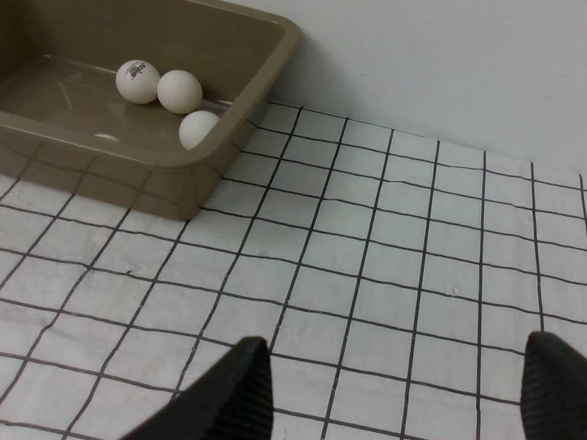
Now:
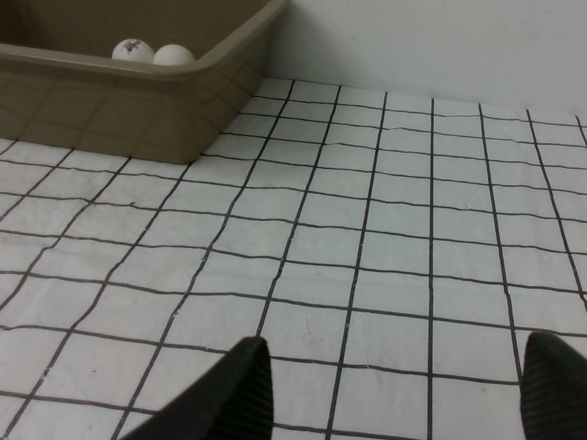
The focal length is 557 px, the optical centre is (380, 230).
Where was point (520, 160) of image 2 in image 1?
[515, 233]
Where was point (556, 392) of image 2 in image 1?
on the gripper
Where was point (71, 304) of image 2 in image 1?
[68, 398]
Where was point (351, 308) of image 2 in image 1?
[328, 419]
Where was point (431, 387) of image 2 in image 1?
out of view
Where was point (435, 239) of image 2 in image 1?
[418, 334]
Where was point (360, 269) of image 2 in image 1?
[341, 368]
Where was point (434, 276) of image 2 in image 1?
[411, 382]
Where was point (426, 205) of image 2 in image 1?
[415, 288]
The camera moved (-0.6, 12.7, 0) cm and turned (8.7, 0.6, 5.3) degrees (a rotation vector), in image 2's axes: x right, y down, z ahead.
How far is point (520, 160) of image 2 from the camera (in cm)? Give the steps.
In image 1: (515, 233)
Lens distortion: small
With the camera's turn undone = (515, 233) rotated by (-8.7, -0.6, -5.3) degrees = (514, 306)
Disparity in y = 306 - 160 = 146 px
Pixels from centre = 306 - 230 = 76 px
Depth = (focal length · move down - pixels from centre · move ahead) / disparity = (557 · 12.7 - 76 · 0) / 146 = (7073.9 - 0) / 146 = 7073.9 / 146 = 48.5 cm
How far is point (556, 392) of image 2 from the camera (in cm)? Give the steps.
In image 1: it moves with the camera, so can't triangulate
Depth by eye ≈ 9.9 cm
